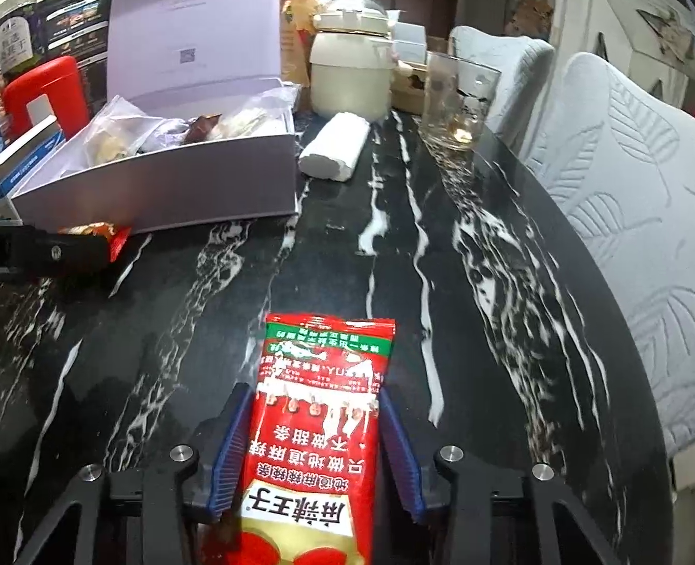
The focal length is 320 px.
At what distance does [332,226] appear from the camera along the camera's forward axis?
0.208 meters

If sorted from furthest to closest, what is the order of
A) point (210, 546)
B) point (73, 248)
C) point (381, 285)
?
point (381, 285) > point (73, 248) > point (210, 546)

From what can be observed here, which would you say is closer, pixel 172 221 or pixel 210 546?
pixel 210 546

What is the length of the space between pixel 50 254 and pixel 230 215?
129 mm

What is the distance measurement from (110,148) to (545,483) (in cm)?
35.0

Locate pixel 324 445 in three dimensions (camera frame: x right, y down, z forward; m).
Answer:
(-0.007, 0.057, 0.101)

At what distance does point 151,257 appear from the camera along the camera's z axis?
0.175m

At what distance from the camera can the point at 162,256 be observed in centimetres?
17.7

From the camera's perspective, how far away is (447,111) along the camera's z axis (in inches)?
12.31

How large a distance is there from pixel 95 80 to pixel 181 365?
0.420 meters

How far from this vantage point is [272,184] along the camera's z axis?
0.194 metres

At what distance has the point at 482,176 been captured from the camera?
0.298 m

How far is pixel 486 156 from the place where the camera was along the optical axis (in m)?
0.346

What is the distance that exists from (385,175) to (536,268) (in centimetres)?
14.7

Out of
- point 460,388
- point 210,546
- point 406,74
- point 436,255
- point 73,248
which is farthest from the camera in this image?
point 406,74

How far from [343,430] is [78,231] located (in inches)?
7.64

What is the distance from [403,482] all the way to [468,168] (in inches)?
12.27

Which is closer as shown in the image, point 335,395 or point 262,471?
point 262,471

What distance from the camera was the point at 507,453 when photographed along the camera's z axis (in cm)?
11.4

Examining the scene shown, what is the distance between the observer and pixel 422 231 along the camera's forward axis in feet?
0.702

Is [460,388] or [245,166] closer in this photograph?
[460,388]

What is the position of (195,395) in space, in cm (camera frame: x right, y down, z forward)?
(-6.4, 4.8, 11.9)

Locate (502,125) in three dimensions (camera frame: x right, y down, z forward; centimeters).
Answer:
(27.3, -27.4, 46.1)
